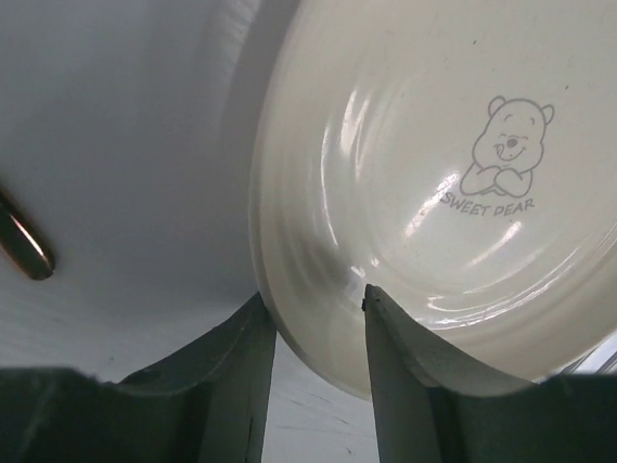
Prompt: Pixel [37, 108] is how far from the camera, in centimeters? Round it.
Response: 11

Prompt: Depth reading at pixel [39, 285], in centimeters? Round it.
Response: 13

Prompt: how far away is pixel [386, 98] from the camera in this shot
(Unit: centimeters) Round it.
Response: 13

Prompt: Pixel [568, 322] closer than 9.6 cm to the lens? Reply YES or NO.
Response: NO.

